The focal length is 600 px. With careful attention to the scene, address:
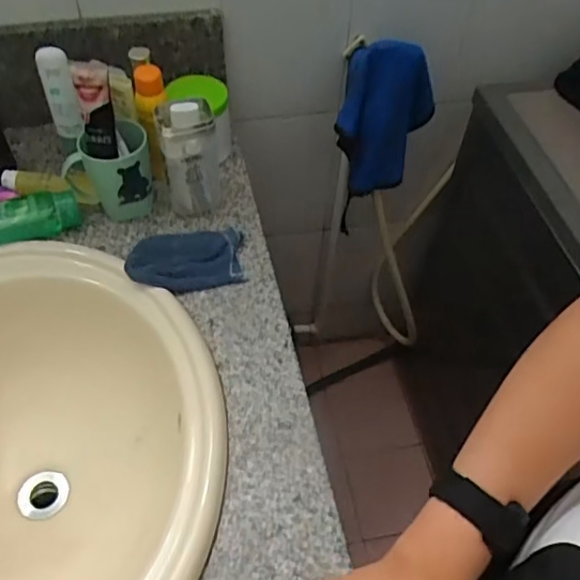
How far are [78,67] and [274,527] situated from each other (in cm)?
55.3

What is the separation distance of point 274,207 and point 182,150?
448 millimetres

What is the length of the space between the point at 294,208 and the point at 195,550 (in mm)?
732

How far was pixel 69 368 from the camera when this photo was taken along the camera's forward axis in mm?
739

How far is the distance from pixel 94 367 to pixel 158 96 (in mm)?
351

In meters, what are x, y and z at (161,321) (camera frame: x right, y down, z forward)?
(-0.150, 0.037, 0.691)

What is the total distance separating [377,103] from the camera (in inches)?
36.36

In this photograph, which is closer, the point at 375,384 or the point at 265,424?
the point at 265,424

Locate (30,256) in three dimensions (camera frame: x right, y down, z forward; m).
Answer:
(-0.316, -0.041, 0.726)

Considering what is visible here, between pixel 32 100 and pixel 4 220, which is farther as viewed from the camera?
pixel 32 100

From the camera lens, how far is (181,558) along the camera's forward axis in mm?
543

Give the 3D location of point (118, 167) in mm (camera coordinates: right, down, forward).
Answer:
(-208, -148, 721)

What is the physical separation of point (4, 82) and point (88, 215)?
0.242 m

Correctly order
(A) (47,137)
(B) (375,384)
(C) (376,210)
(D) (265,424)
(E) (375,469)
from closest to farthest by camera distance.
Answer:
1. (D) (265,424)
2. (A) (47,137)
3. (C) (376,210)
4. (E) (375,469)
5. (B) (375,384)

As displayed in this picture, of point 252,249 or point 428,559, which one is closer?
point 428,559

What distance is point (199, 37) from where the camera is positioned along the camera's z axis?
835 millimetres

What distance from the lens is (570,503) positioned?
1.405 feet

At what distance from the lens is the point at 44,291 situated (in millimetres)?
724

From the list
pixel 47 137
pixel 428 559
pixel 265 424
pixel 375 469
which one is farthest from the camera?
pixel 375 469

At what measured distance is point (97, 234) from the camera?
776 mm

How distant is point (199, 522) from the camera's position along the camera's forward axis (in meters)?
0.557

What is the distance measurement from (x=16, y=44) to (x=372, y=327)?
1035 mm

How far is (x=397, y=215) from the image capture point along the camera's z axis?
1.233 meters
